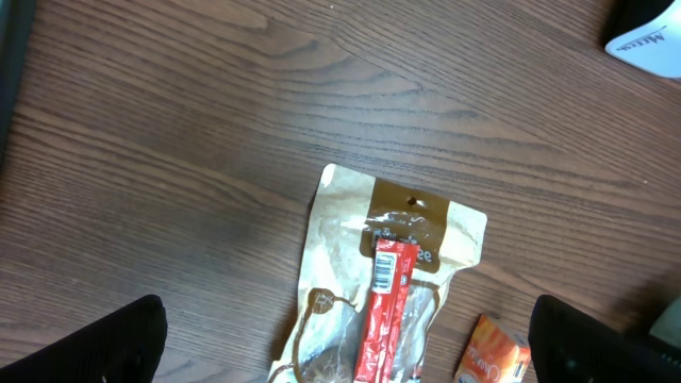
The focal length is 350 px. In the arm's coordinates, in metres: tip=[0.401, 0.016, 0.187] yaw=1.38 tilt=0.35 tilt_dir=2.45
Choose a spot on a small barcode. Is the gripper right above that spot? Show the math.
Small barcode: at (383, 269)
Spot straight below the gripper: (300, 198)
Gap right in the image ~ 0.060 m
Gap up in the image ~ -0.049 m
Image right, in the arm's axes = (cos(yaw), sin(yaw)) = (cos(1.38), sin(1.38)) = (0.190, 0.982)
Image up, in the arm's axes = (-sin(yaw), cos(yaw)) = (-0.982, 0.190)
Move = gap right * image right + gap up * image up = 0.060 * (0.190, 0.982) + (-0.049) * (-0.982, 0.190) = (0.060, 0.050) m
New position = tip + move = (0.401, 0.016) + (0.060, 0.050) = (0.461, 0.066) m
Distance to move = sqrt(0.060**2 + 0.050**2) = 0.078 m
Lined up (within 0.02 m)? 0.078 >= 0.02, so no
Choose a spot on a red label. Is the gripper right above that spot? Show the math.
Red label: at (388, 310)
Spot straight below the gripper: (300, 198)
Gap right in the image ~ 0.066 m
Gap up in the image ~ -0.084 m
Image right, in the arm's axes = (cos(yaw), sin(yaw)) = (cos(1.38), sin(1.38)) = (0.190, 0.982)
Image up, in the arm's axes = (-sin(yaw), cos(yaw)) = (-0.982, 0.190)
Move = gap right * image right + gap up * image up = 0.066 * (0.190, 0.982) + (-0.084) * (-0.982, 0.190) = (0.095, 0.049) m
New position = tip + move = (0.401, 0.016) + (0.095, 0.049) = (0.496, 0.065) m
Distance to move = sqrt(0.095**2 + 0.049**2) = 0.107 m
Lined up (within 0.02 m)? 0.107 >= 0.02, so no
